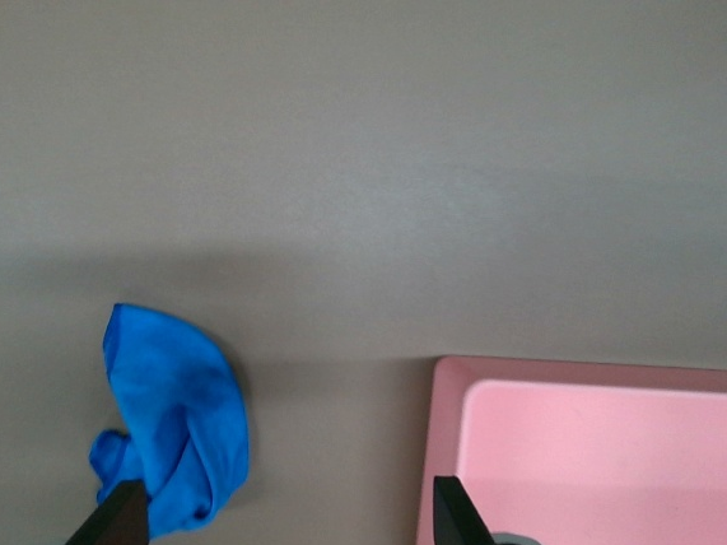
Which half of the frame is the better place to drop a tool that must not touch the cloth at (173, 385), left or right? right
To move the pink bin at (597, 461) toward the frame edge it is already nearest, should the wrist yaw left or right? left
